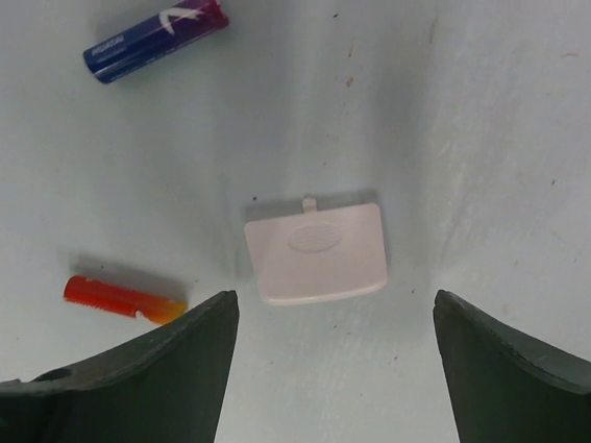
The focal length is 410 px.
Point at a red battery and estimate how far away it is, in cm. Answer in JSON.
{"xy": [123, 297], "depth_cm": 15.2}
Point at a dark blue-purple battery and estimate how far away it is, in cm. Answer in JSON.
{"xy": [156, 40], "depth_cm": 11.6}
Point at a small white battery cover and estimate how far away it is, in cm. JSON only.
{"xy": [316, 252], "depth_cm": 15.4}
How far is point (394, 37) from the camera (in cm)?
12.5
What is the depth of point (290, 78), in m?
0.129
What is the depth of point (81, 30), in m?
0.122
